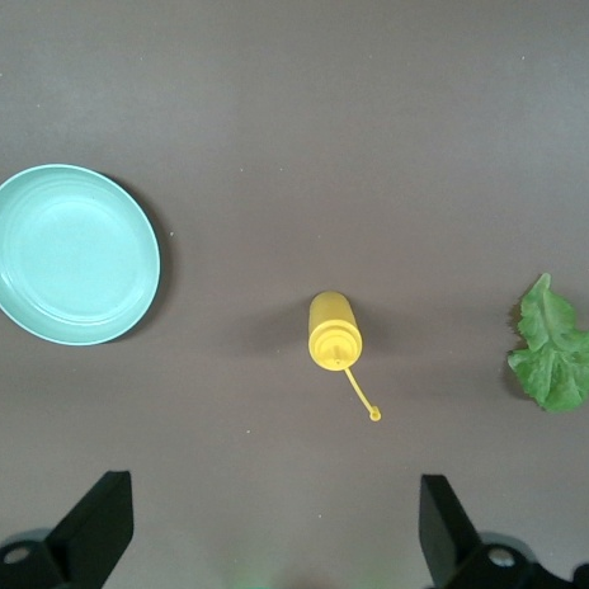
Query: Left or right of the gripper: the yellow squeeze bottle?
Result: right
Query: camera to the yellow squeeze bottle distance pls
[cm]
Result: 42.6
